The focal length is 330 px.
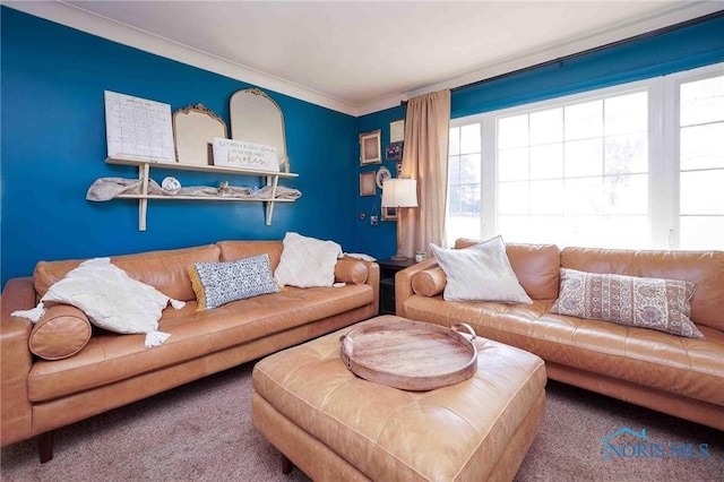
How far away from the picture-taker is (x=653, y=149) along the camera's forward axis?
7.52 feet

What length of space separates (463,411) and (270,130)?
2929 millimetres

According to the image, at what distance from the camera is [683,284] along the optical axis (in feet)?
5.93

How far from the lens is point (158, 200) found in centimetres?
254

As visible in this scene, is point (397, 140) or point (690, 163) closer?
point (690, 163)

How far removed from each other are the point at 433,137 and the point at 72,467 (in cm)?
334

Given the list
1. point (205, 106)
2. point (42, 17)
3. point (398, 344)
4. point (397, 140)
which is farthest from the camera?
point (397, 140)

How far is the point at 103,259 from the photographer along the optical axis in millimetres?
2039

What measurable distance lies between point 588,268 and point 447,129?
1.73 metres

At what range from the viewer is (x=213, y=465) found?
140 cm

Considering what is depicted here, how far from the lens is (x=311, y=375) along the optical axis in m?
1.26

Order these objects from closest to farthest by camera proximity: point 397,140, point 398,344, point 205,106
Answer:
point 398,344 < point 205,106 < point 397,140

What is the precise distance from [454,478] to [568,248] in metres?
2.10

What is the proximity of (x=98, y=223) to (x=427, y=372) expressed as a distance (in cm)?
241

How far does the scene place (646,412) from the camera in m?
1.74

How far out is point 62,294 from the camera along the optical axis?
5.15 feet

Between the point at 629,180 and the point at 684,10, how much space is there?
3.58 ft

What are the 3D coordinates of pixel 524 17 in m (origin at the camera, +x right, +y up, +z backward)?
(1.10, 1.51, -2.20)

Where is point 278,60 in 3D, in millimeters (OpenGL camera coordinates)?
(-715, 1552, -2799)

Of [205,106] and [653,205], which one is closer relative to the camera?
[653,205]

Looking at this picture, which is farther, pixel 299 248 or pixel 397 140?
pixel 397 140

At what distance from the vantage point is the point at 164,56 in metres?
2.51

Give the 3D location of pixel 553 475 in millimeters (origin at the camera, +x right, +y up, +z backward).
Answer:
(782, -957, -1326)
